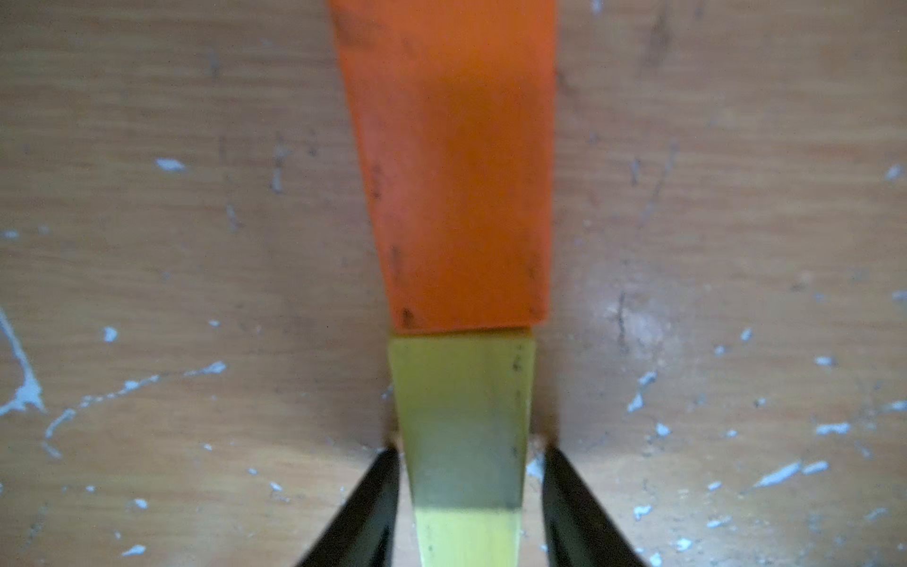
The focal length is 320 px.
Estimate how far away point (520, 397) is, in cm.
7.1
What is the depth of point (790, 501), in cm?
10.3
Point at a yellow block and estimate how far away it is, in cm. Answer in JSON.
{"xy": [464, 374], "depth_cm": 6.8}
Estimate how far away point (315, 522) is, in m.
0.108
